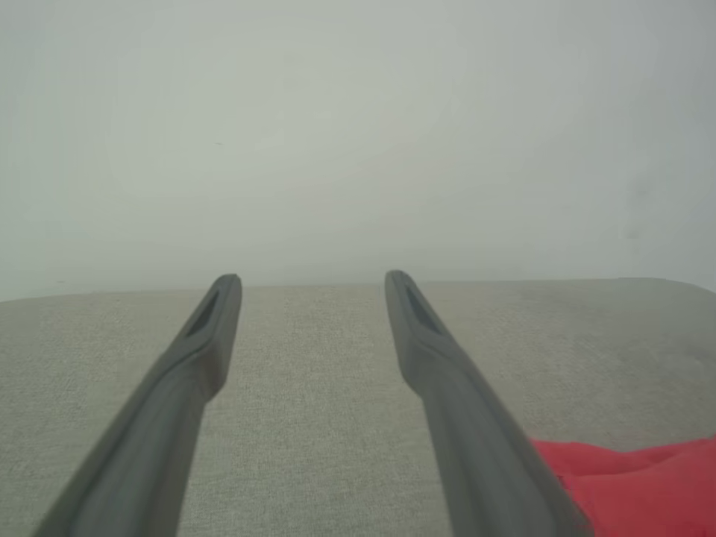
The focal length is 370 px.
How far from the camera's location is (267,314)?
1.325 ft

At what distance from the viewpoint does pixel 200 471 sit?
22.8 centimetres

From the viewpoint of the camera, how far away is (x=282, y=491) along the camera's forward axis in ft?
0.737

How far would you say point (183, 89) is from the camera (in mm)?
492

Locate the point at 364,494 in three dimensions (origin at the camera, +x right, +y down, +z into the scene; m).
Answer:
(0.004, 0.139, 0.230)

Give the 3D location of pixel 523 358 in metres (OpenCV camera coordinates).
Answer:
(0.160, 0.086, 0.368)

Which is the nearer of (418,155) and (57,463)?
(57,463)

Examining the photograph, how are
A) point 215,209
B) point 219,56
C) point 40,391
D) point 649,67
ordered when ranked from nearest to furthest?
point 40,391, point 219,56, point 215,209, point 649,67

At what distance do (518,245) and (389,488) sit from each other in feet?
2.024

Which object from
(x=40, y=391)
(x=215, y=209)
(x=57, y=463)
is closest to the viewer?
(x=57, y=463)

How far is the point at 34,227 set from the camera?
0.520m

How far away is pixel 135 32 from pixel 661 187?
0.983 meters

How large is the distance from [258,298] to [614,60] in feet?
2.332

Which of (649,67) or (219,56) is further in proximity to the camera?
(649,67)

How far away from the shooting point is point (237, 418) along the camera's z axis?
10.52 inches

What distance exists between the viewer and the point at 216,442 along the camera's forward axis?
0.248 meters

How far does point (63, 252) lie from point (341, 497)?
586 millimetres

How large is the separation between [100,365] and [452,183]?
0.571 meters

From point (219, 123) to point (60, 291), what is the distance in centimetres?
39.1

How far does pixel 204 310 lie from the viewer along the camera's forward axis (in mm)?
90

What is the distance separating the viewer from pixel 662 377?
36.1 cm

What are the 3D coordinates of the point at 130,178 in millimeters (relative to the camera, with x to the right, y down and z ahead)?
(-342, -137, 524)

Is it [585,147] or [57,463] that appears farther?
[585,147]
